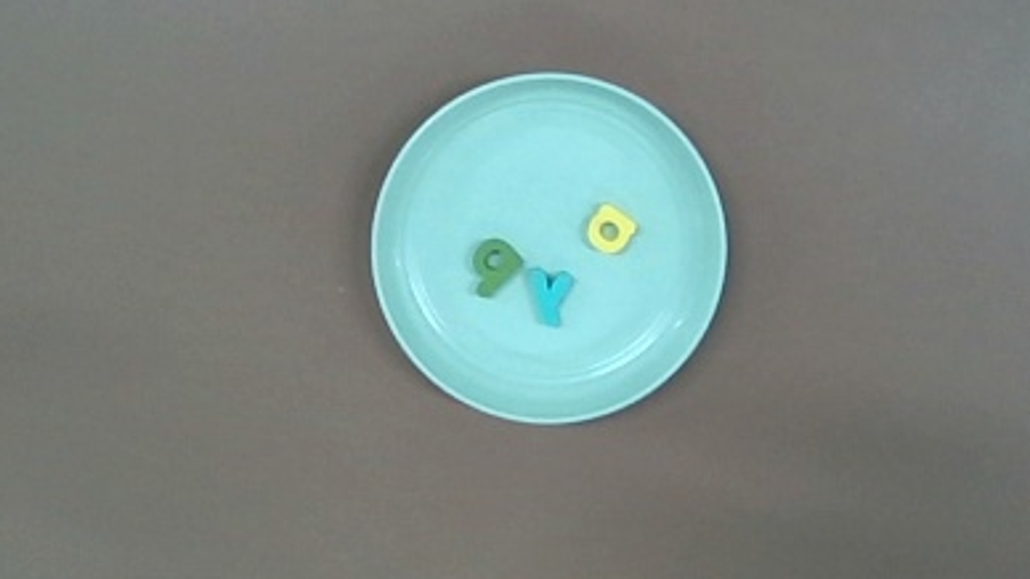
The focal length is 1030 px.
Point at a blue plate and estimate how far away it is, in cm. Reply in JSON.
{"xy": [513, 163], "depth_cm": 58.5}
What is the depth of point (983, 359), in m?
0.605
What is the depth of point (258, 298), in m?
0.607
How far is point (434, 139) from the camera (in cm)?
57.2
